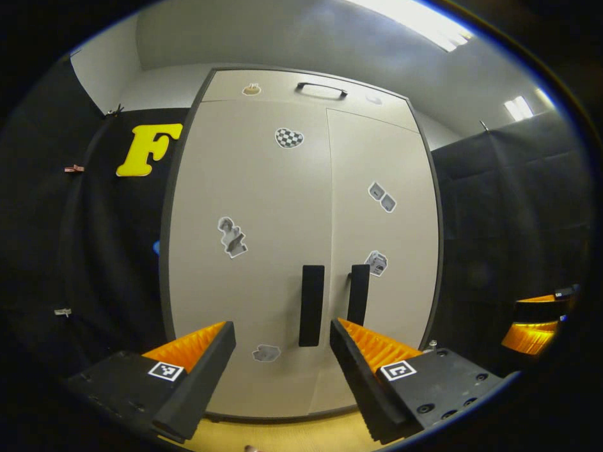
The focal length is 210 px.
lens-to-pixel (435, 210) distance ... 36.0cm
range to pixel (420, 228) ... 34.7cm
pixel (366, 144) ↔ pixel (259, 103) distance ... 22.7cm
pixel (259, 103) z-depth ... 33.2cm
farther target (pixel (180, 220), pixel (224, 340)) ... pixel (180, 220)
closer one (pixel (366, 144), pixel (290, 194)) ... pixel (290, 194)
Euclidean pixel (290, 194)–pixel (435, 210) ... 30.1cm
